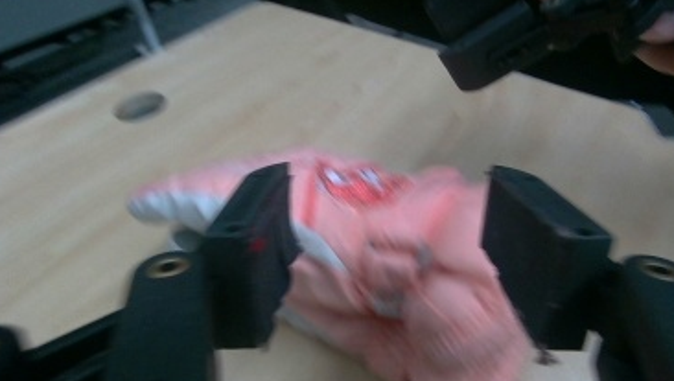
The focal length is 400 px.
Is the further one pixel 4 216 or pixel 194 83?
pixel 194 83

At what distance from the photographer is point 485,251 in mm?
102

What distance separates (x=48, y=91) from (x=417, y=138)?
5.893ft

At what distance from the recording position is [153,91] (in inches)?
16.61

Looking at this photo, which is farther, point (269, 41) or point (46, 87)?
point (46, 87)

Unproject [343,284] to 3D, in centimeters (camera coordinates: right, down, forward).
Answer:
(0.3, 3.9, 16.8)

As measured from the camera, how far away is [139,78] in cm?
44.4

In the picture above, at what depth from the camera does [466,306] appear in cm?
14.9

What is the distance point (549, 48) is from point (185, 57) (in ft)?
1.367

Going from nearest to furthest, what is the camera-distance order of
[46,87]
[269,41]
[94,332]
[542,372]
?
[94,332], [542,372], [269,41], [46,87]

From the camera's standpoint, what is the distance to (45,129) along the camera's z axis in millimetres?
390

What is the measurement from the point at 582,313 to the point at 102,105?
0.454m

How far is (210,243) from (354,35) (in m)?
0.449

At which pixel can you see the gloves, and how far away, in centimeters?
[395, 229], 16.6 centimeters

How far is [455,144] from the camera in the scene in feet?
1.078

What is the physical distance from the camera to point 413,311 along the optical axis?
16.0 cm

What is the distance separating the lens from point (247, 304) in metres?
0.076

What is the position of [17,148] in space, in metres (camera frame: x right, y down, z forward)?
(-0.292, -0.039, 0.374)
